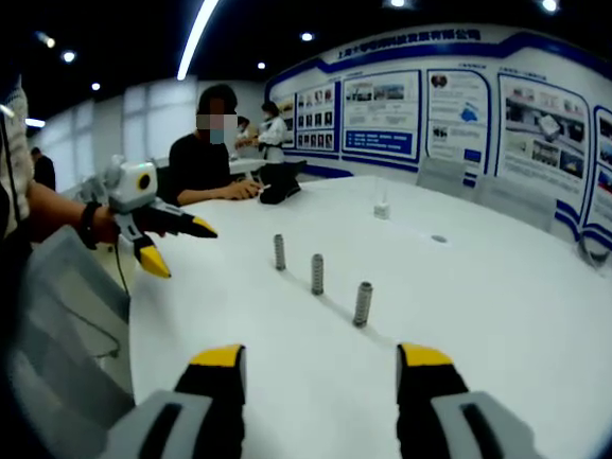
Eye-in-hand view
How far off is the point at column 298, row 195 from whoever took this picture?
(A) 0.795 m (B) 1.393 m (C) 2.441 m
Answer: A
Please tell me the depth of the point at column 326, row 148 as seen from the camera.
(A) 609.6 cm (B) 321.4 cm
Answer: B
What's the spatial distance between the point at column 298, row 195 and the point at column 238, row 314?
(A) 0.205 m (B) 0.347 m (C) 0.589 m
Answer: C
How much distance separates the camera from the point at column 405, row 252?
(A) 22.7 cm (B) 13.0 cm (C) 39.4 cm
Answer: C
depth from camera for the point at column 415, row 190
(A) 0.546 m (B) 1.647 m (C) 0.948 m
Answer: C
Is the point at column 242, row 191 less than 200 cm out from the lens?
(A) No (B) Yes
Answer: B
